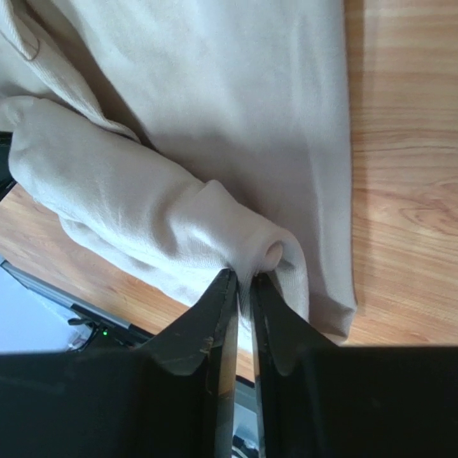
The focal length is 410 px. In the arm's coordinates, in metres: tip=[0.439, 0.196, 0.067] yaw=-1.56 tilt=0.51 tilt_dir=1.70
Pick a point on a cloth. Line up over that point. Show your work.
Cloth: pixel (212, 74)
Spot straight below the gripper: (297, 190)
Gap right in the image ~ -0.038 m
Gap up in the image ~ 0.044 m
Image right, in the arm's axes = (cos(yaw), sin(yaw)) = (cos(-1.56), sin(-1.56)) = (0.011, -1.000)
Image up, in the arm's axes = (-sin(yaw), cos(yaw)) = (1.000, 0.011)
Move = gap right * image right + gap up * image up = -0.038 * (0.011, -1.000) + 0.044 * (1.000, 0.011) = (0.044, 0.038) m
Target = tip + move = (0.439, 0.196) + (0.044, 0.038) = (0.483, 0.234) m
Length of the move = sqrt(0.044**2 + 0.038**2) = 0.058 m
Lined up already (within 0.02 m)? 0.058 >= 0.02, so no
